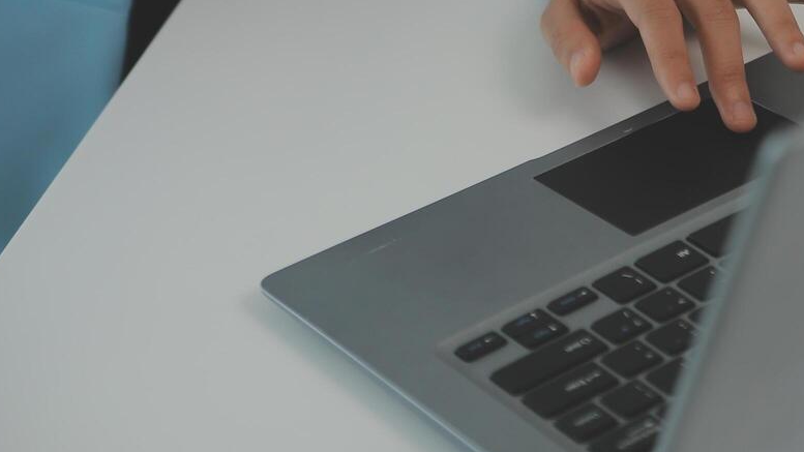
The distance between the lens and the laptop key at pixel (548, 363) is 0.830 m.
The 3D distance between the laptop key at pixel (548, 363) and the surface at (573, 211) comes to 0.084 m.
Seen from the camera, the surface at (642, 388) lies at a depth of 0.817 m.
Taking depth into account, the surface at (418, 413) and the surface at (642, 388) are 0.082 m apart.
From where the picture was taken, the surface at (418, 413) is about 0.839 m away.
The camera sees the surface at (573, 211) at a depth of 0.898 m.
